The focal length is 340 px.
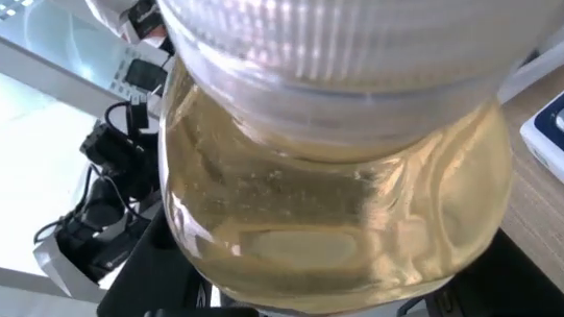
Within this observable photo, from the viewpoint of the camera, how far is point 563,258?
318mm

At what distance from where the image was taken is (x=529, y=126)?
13.10 inches

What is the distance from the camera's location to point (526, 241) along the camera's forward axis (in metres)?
0.345

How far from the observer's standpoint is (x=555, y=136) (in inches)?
12.37

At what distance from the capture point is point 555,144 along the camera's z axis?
311 millimetres

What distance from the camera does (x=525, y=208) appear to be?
0.359 m

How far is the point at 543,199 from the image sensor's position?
1.149 feet
